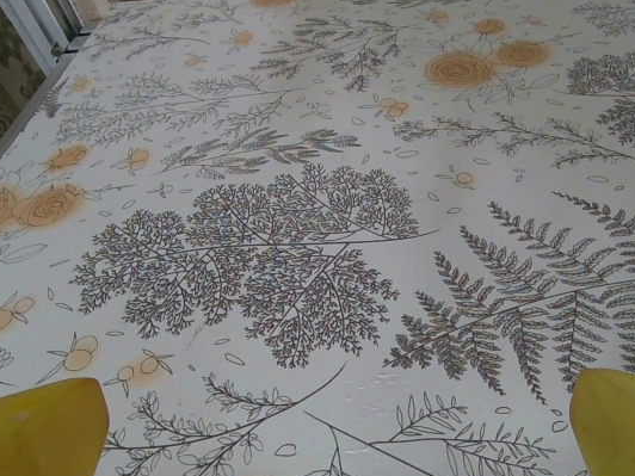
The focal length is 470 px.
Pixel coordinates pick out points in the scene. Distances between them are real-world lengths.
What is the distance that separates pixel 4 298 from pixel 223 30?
0.790 ft

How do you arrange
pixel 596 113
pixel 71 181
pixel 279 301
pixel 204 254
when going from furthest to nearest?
1. pixel 71 181
2. pixel 596 113
3. pixel 204 254
4. pixel 279 301

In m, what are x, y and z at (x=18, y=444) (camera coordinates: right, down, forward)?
(-0.046, 0.032, 0.072)

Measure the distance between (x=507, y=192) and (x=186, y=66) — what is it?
9.14 inches

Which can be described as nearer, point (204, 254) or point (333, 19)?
point (204, 254)

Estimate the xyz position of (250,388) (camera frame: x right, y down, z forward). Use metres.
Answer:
(-0.024, 0.054, 0.168)

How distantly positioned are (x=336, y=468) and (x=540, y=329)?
8.7 centimetres

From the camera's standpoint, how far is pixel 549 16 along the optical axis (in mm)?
301

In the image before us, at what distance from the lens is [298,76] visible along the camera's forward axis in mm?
294

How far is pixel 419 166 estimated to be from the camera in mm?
227

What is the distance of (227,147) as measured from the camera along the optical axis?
10.13 inches

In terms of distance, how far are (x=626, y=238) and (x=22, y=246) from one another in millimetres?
275

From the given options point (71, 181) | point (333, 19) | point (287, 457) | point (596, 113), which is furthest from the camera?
point (333, 19)

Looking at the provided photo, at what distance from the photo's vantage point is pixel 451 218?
0.670ft

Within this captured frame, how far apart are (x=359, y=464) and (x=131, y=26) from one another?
0.371 metres

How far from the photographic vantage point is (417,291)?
7.21 inches

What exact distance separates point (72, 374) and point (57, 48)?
36.3 cm

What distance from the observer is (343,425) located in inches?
6.12

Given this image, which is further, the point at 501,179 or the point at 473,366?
the point at 501,179

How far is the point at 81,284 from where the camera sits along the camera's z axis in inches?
8.24

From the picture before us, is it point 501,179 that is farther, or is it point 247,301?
point 501,179

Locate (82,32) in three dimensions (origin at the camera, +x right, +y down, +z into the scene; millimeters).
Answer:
(-216, -189, 424)

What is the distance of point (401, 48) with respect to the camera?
29.9 cm
